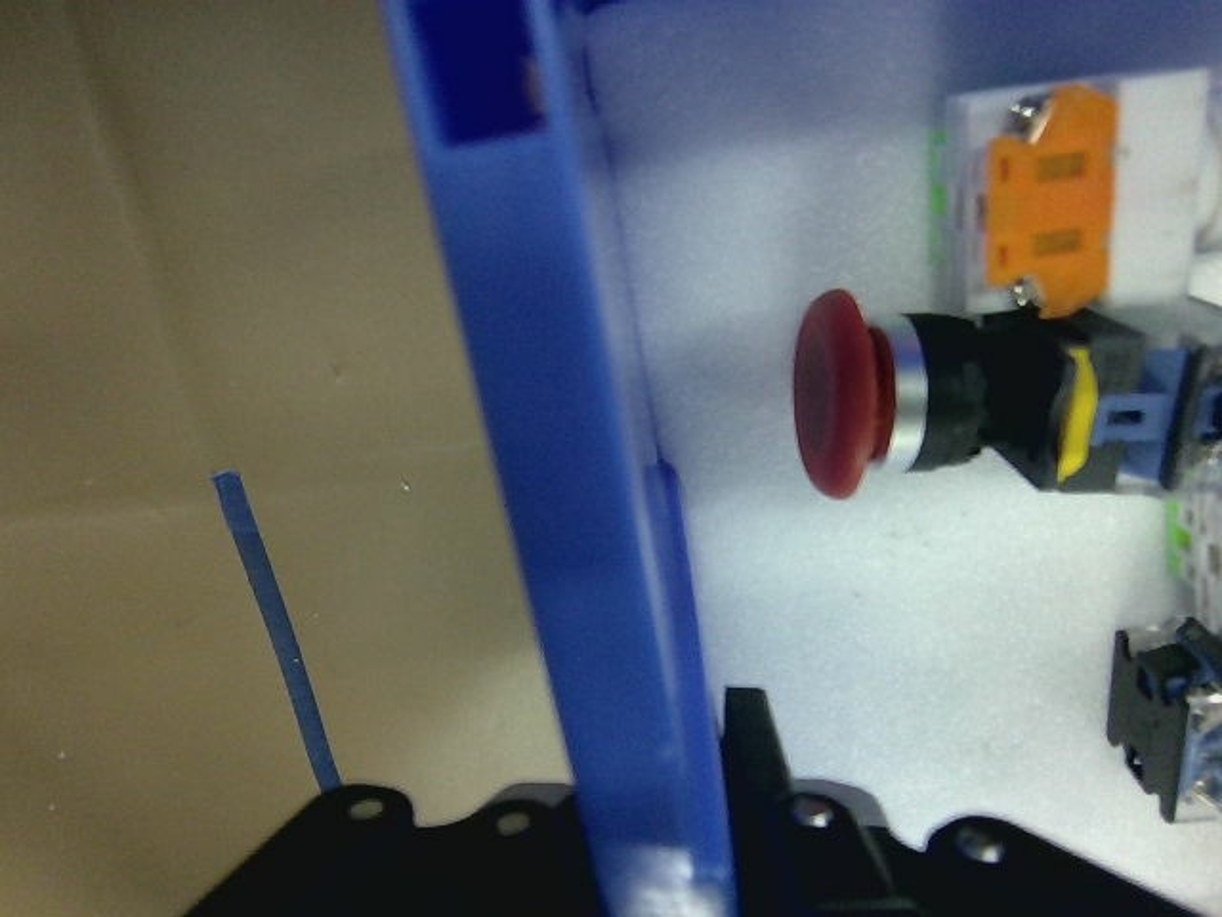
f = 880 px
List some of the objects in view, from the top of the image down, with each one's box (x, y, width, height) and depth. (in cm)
- orange electrical component: [985, 84, 134, 235]; 17.9 cm
- blue tape strip: [212, 470, 130, 321]; 31.2 cm

